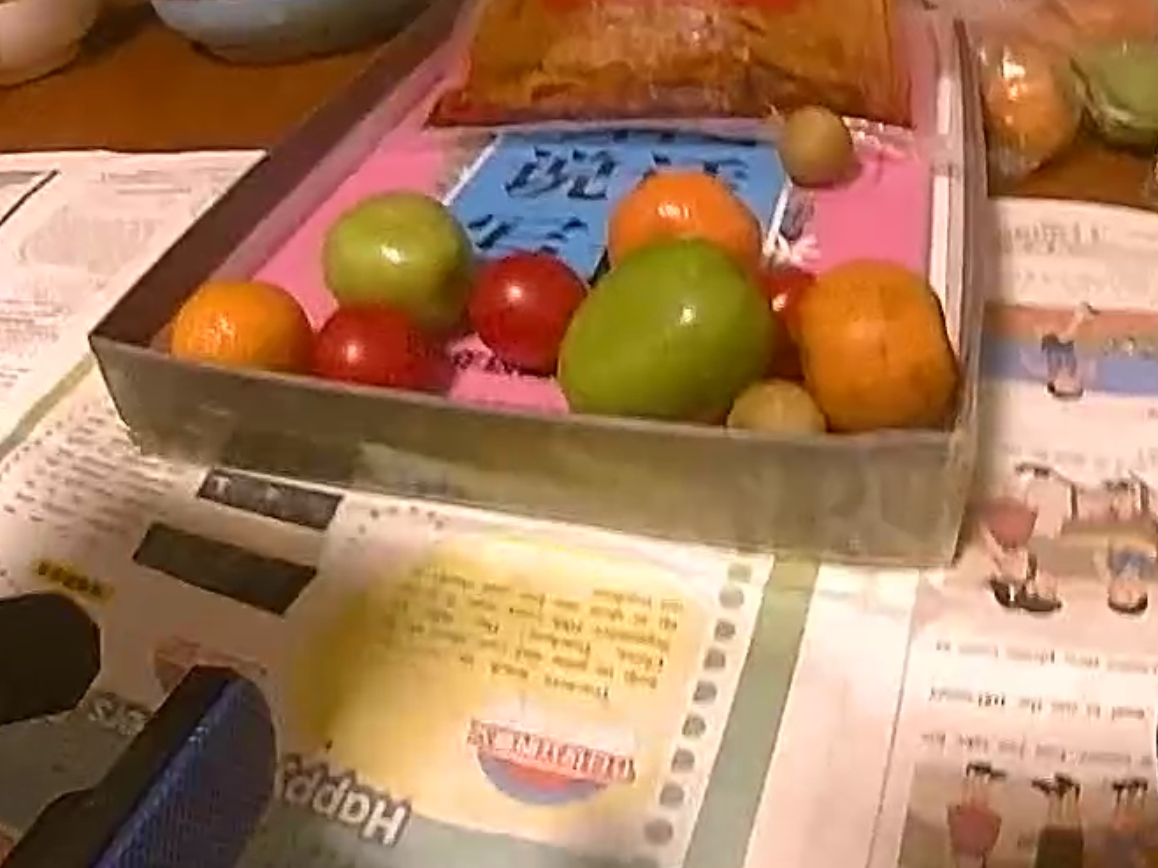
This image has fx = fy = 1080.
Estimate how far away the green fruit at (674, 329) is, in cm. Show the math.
Real size ≈ 4.6 cm
Edge pixels: (571, 320), (776, 339)
Apparent size = √((776 − 571)² + (339 − 320)²) = 206 px
Distance from the camera = focal length × real size / apparent size = 1080 × 4.6 / 206 = 24.1 cm
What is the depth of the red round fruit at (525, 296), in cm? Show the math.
Real size ≈ 3.0 cm
Edge pixels: (499, 360), (544, 253)
Apparent size = √((544 − 499)² + (360 − 253)²) = 116 px
Distance from the camera = focal length × real size / apparent size = 1080 × 3.0 / 116 = 27.9 cm
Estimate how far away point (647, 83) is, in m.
0.377
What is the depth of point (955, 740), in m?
0.202
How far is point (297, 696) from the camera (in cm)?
21.1
